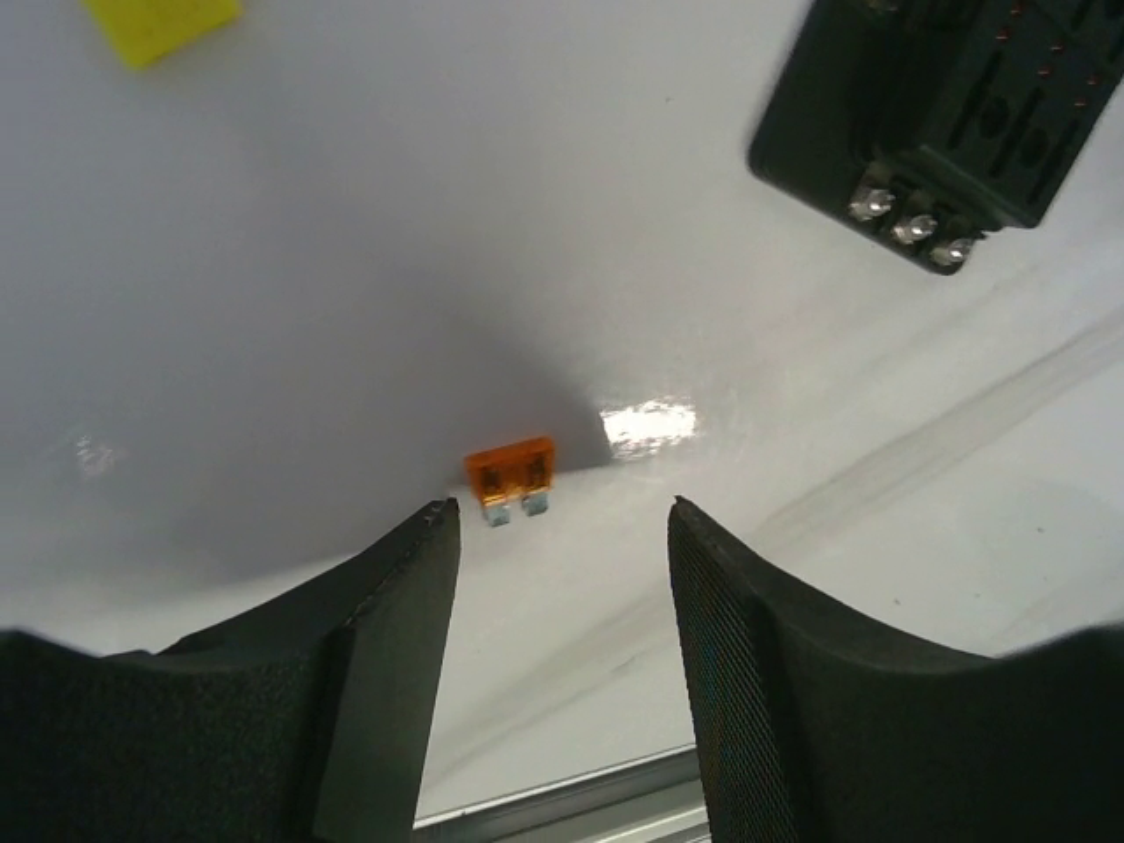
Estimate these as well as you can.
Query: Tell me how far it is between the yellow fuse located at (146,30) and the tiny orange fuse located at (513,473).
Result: about 0.097 m
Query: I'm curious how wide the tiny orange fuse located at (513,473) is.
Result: about 0.018 m
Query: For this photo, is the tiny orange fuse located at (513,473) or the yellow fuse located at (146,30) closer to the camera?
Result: the yellow fuse
